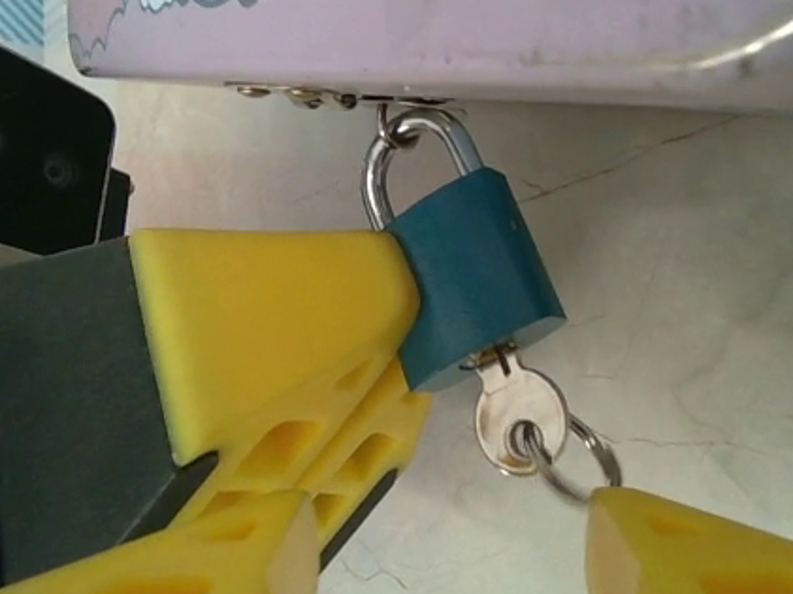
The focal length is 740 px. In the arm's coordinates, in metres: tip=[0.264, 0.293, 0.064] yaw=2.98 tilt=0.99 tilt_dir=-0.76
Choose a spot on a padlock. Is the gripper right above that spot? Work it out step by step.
Padlock: pixel (469, 246)
Spot straight below the gripper: (697, 457)
Gap right in the image ≈ -0.006 m
Gap up in the image ≈ 0.036 m
Image right, in the arm's axes = (cos(yaw), sin(yaw)) = (cos(2.98), sin(2.98)) = (-0.987, 0.161)
Image up, in the arm's axes = (-sin(yaw), cos(yaw)) = (-0.161, -0.987)
Move = gap right * image right + gap up * image up = -0.006 * (-0.987, 0.161) + 0.036 * (-0.161, -0.987) = (0.000, -0.036) m
New position = tip + move = (0.264, 0.293) + (0.000, -0.036) = (0.264, 0.257) m
Length of the move = sqrt(0.000^2 + (-0.036)^2) = 0.036 m
Lined up (within 0.02 m)? 0.036 >= 0.02, so no
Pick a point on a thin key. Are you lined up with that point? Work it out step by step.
Thin key: pixel (518, 395)
Spot straight below the gripper: (697, 457)
Gap right in the image ≈ -0.007 m
Gap up in the image ≈ 0.014 m
Image right, in the arm's axes = (cos(yaw), sin(yaw)) = (cos(2.98), sin(2.98)) = (-0.987, 0.161)
Image up, in the arm's axes = (-sin(yaw), cos(yaw)) = (-0.161, -0.987)
Move = gap right * image right + gap up * image up = -0.007 * (-0.987, 0.161) + 0.014 * (-0.161, -0.987) = (0.005, -0.015) m
New position = tip + move = (0.264, 0.293) + (0.005, -0.015) = (0.269, 0.278) m
Length of the move = sqrt(0.005^2 + (-0.015)^2) = 0.016 m
Lined up (within 0.02 m)? 0.016 < 0.02, so yes
